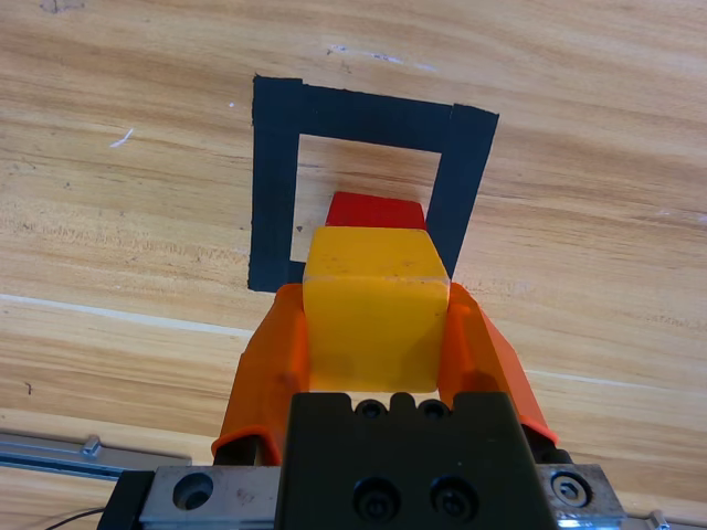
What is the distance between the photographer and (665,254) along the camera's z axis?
206mm

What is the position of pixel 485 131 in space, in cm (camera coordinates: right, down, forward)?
(5.6, -6.1, 18.3)

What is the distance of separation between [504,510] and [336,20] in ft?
0.560

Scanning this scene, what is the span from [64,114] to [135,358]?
13.7 cm

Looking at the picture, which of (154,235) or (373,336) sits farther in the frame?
(154,235)

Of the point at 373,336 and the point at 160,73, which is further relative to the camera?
the point at 160,73

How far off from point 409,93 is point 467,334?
0.111 metres

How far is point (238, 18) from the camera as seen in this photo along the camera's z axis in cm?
16.7

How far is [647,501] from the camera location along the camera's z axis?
294 millimetres

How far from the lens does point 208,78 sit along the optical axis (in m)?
0.179

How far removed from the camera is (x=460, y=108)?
0.179m

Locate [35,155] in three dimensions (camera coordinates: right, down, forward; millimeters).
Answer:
(-147, -55, 198)

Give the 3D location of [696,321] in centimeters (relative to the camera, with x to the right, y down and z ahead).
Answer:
(17.9, 2.5, 22.3)

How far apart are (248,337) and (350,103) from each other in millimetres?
137

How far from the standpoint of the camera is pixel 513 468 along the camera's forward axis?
0.069 m

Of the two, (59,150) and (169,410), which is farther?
(169,410)

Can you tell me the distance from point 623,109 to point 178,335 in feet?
0.798

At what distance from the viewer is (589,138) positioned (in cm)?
18.2

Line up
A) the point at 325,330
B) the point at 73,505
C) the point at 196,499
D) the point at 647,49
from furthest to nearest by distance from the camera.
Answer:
the point at 73,505 → the point at 647,49 → the point at 325,330 → the point at 196,499

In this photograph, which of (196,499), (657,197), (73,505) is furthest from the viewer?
(73,505)

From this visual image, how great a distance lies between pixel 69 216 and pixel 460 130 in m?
0.191

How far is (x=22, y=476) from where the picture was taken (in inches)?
12.41

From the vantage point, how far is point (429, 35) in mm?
167
